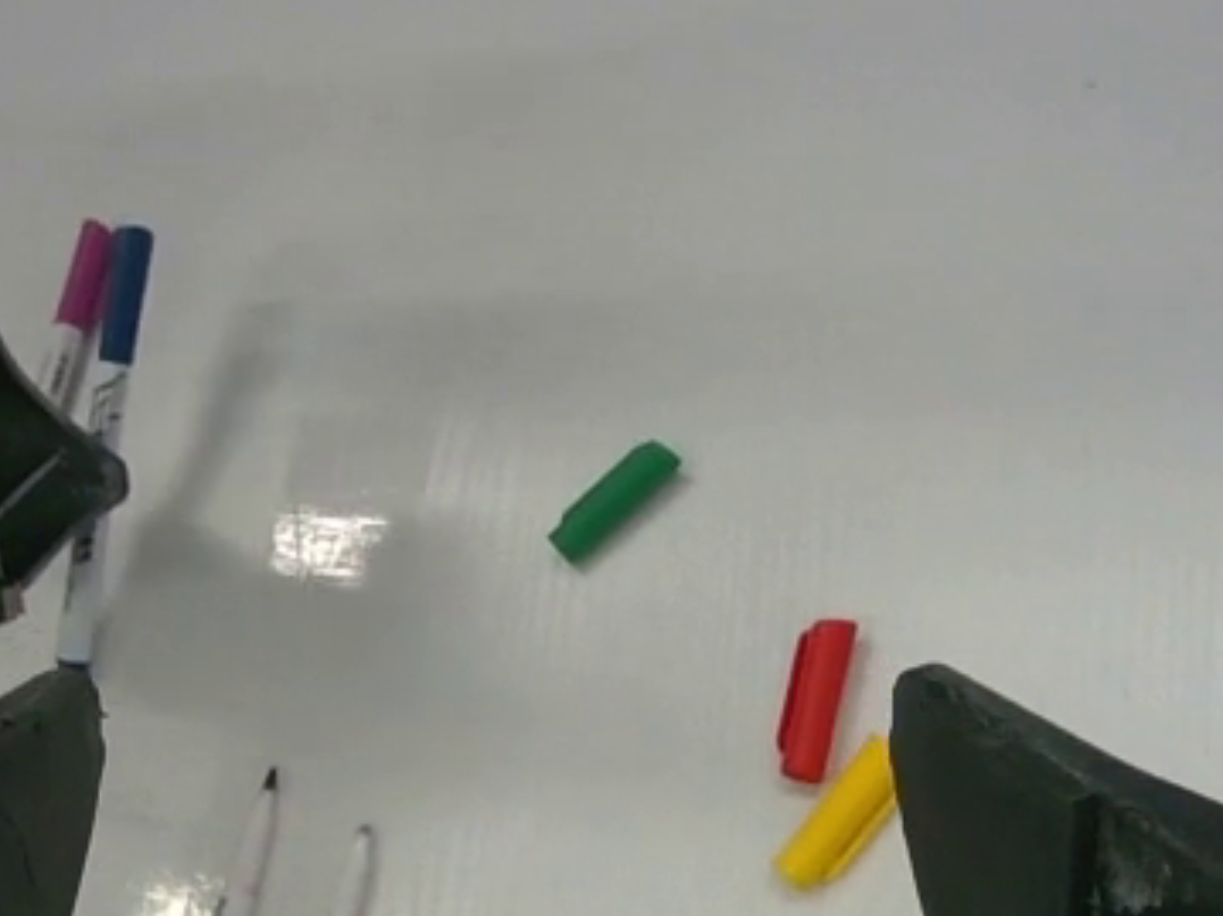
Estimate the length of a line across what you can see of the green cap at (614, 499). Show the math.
True size ≈ 4.3 cm
Edges: (559, 555), (667, 447)
Apparent size = √((667 - 559)² + (555 - 447)²) = 153 px
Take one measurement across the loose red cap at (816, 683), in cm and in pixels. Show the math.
True size ≈ 4.1 cm
Edges: (796, 781), (830, 621)
Apparent size = √((830 - 796)² + (781 - 621)²) = 164 px
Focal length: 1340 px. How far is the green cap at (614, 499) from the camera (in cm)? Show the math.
Distance = focal length · true size / apparent size = 1340 · 4.3 / 153 = 37.7 cm
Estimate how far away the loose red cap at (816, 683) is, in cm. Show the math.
Distance = focal length · true size / apparent size = 1340 · 4.1 / 164 = 33.5 cm
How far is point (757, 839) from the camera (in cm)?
33.8
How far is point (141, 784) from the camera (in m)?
0.397
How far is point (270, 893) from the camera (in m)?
0.372
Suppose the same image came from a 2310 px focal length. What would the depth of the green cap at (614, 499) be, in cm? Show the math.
Distance = focal length · true size / apparent size = 2310 · 4.3 / 153 = 64.9 cm
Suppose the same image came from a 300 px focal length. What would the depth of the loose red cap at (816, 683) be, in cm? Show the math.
Distance = focal length · true size / apparent size = 300 · 4.1 / 164 = 7.5 cm
